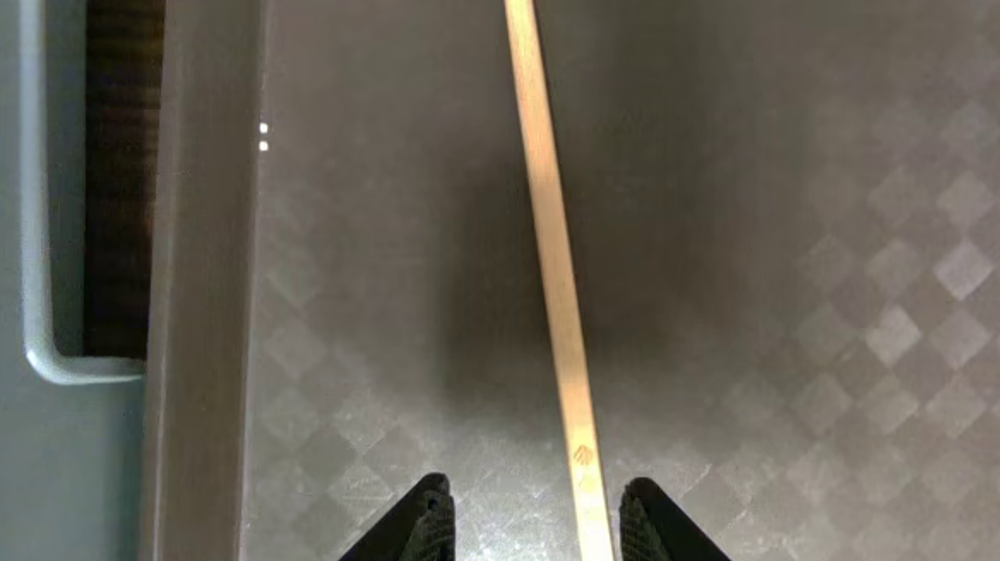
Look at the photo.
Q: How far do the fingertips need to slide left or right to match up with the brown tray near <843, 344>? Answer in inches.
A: Best guess: 3.1 inches right.
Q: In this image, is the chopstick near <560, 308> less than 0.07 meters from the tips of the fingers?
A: yes
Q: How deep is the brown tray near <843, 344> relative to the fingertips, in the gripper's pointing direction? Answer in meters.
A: 0.051 meters or so.
